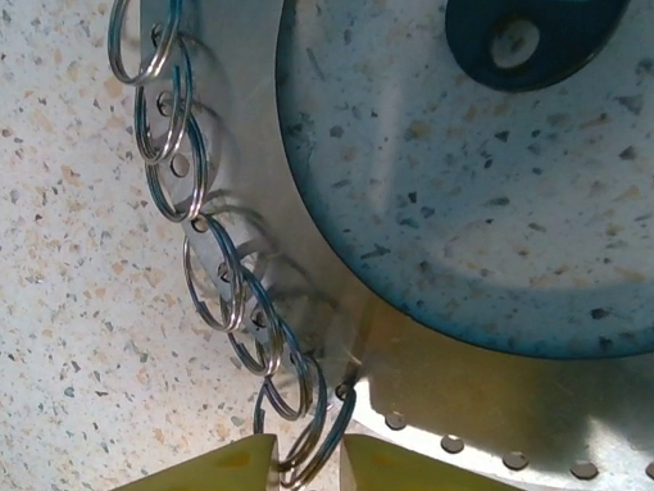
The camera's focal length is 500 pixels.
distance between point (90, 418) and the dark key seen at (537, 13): 13.7cm.
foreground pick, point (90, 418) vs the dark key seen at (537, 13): The dark key seen at (537, 13).
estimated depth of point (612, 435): 8.7cm.
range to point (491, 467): 9.6cm.
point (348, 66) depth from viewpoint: 8.6cm.
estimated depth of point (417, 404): 9.7cm.
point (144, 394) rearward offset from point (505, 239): 3.8cm.
